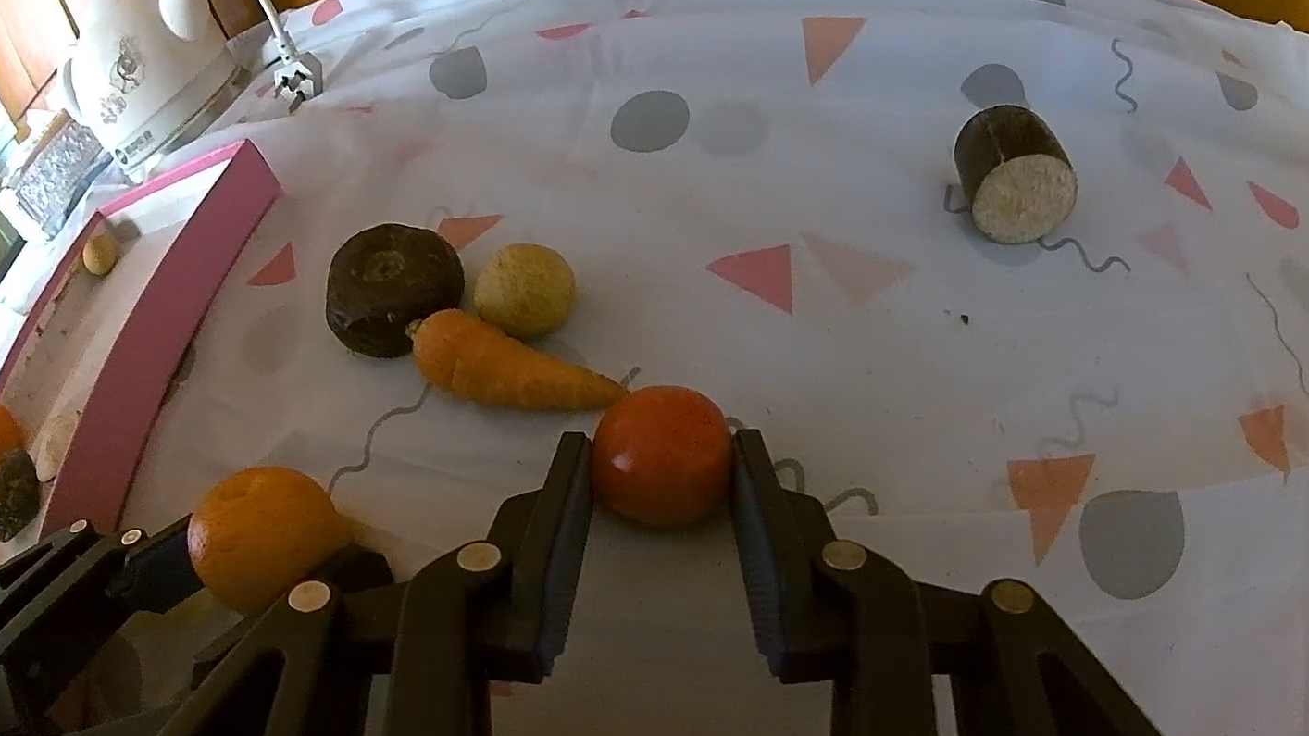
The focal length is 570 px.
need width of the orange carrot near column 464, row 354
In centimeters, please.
Around 1.6 centimeters.

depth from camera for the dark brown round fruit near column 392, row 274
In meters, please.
Around 0.146 meters.

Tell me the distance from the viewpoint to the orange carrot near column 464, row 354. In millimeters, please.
Around 130 millimeters.

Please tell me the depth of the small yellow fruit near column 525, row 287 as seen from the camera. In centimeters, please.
Around 14.0 centimeters.

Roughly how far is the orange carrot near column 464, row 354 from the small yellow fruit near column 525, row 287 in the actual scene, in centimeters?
Around 2.3 centimeters.

